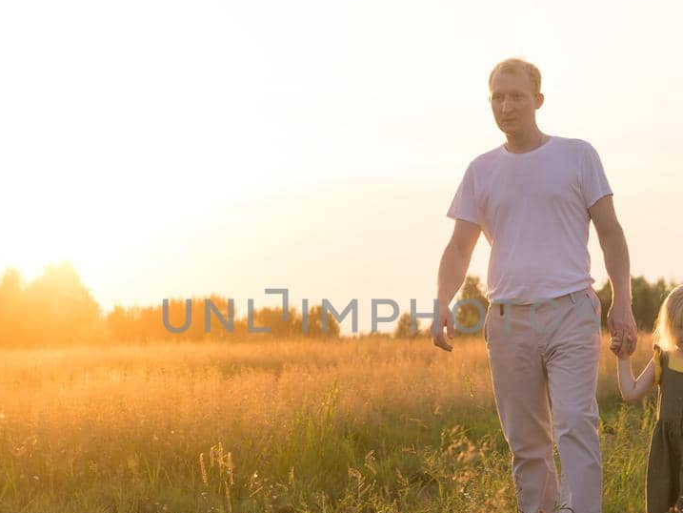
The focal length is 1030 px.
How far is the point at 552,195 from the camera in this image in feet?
16.7

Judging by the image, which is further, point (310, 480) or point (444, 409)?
point (444, 409)

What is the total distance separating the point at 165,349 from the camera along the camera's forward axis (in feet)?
70.5

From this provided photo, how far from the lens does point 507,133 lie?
17.3ft

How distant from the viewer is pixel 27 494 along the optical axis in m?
6.87

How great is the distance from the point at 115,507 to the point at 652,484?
3.29 meters

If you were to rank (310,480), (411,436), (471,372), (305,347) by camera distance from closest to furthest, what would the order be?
(310,480) < (411,436) < (471,372) < (305,347)

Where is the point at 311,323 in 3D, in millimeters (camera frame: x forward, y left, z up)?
(30519, 889, -2014)

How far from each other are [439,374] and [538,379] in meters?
8.18

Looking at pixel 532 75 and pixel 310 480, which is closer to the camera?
pixel 532 75

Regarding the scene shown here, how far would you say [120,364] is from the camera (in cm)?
1676

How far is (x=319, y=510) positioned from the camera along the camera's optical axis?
6.43 meters

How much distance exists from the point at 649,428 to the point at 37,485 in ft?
17.0

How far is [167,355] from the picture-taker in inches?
746

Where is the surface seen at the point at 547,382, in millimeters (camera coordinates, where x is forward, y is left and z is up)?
(5234, -1062, -652)

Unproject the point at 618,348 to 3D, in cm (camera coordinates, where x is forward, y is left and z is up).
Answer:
(499, -137, -45)

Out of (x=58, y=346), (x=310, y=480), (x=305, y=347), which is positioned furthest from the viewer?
(x=58, y=346)

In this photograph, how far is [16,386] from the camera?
490 inches

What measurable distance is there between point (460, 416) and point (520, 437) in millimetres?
5052

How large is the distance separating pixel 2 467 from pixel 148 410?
163 centimetres

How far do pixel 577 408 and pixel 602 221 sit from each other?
37.9 inches

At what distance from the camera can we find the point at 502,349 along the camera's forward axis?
17.1ft

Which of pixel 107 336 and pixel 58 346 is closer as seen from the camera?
pixel 58 346
